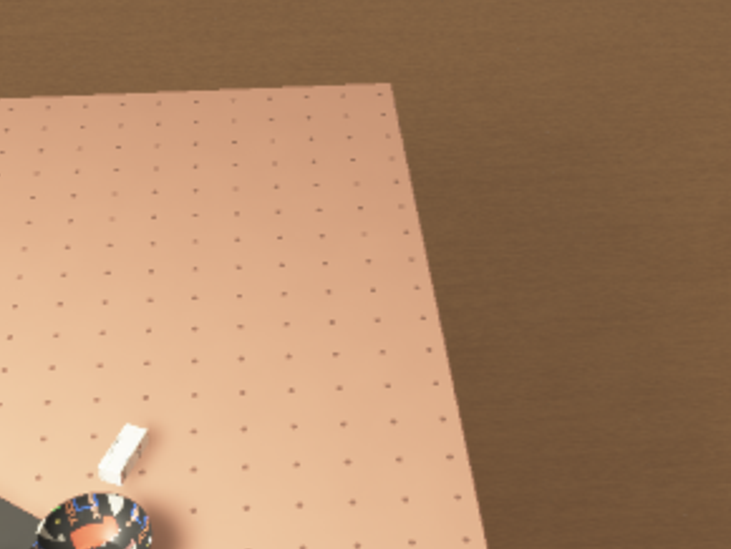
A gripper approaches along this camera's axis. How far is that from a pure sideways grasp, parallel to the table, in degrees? 41
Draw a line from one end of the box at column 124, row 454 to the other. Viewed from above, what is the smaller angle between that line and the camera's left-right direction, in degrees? 71
